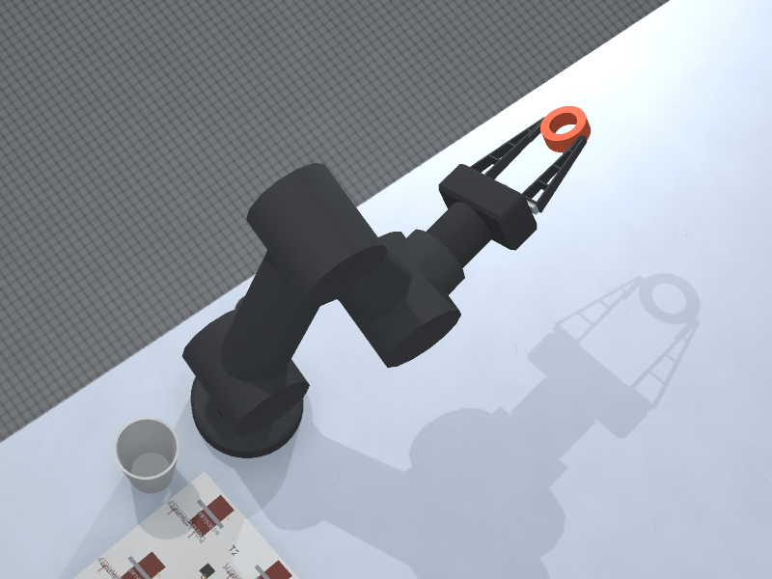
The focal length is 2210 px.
Q: distance between the cup near (147, 453) and the spot at pixel (143, 468) (m)? Leave out the unit.
Answer:
0.02
Q: distance between the spot at pixel (204, 471) and the spot at pixel (251, 245) (m)? Leave out the unit.
Answer:
0.85
Q: distance between the spot at pixel (33, 270) and the spot at pixel (647, 72) (m)? Leave out the unit.
Answer:
1.05
Q: distance between the spot at pixel (355, 217) and the spot at pixel (250, 565) (m)? Leave out the unit.
Answer:
0.50
